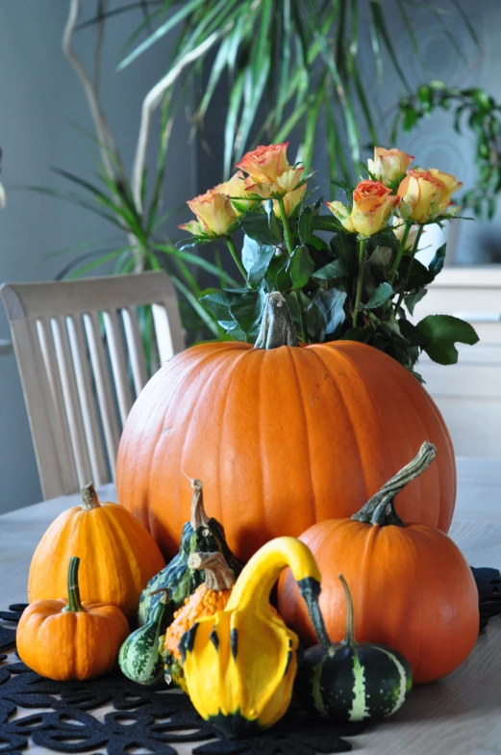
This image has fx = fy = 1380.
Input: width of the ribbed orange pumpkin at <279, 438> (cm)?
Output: 31.3
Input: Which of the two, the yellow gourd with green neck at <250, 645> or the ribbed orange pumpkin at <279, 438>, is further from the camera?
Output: ribbed orange pumpkin
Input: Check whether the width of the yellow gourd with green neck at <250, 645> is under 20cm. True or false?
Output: True.
